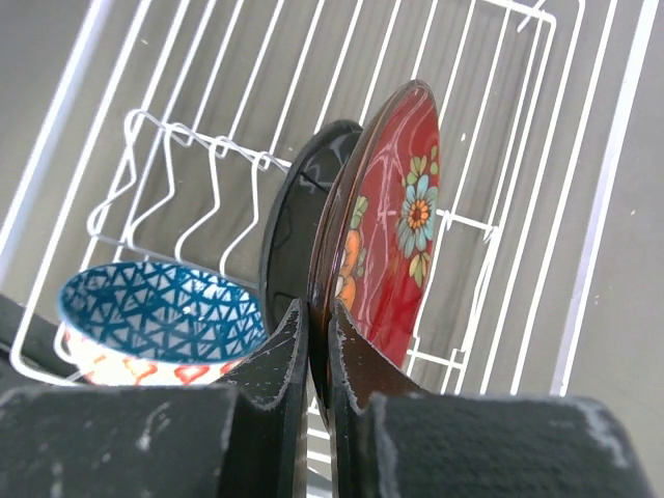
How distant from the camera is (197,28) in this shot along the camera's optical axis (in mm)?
330

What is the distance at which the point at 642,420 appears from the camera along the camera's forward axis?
13.59 inches

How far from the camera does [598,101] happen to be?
1.193ft

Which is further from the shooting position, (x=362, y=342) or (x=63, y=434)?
(x=362, y=342)

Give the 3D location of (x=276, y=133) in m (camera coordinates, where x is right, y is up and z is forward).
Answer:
(-0.045, 0.096, 0.329)

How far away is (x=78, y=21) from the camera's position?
1.055 feet

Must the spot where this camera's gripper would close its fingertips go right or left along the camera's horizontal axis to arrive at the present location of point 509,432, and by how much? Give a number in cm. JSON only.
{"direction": "right", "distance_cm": 1.8}

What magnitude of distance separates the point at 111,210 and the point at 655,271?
0.463 metres

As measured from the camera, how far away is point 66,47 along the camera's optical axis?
12.58 inches

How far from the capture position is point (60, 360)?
30.9 centimetres

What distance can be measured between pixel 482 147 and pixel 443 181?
0.047 m

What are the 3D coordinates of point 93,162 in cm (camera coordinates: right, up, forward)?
(-18.6, 7.1, 31.5)

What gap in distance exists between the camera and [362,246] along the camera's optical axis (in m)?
0.173

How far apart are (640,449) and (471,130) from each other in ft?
1.011

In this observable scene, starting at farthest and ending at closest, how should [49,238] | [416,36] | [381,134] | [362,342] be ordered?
[416,36] → [49,238] → [381,134] → [362,342]

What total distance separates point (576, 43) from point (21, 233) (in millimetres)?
496

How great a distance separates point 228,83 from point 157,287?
0.566ft

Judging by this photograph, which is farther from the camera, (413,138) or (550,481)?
(413,138)

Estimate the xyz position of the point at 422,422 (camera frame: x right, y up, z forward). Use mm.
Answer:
(7, -14, 32)

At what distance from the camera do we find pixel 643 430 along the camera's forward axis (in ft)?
1.131

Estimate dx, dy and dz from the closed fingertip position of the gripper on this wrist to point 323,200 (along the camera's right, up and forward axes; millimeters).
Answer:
(-1, 49, 78)

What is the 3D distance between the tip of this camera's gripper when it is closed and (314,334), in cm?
4.3

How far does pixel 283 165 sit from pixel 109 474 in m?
0.310

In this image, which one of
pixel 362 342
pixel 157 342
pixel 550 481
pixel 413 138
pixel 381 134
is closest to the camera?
pixel 550 481

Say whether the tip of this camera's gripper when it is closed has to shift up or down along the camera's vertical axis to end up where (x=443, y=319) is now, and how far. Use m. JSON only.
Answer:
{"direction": "down", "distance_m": 0.034}

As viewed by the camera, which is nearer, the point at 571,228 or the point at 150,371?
the point at 150,371

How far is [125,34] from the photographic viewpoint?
32.4cm
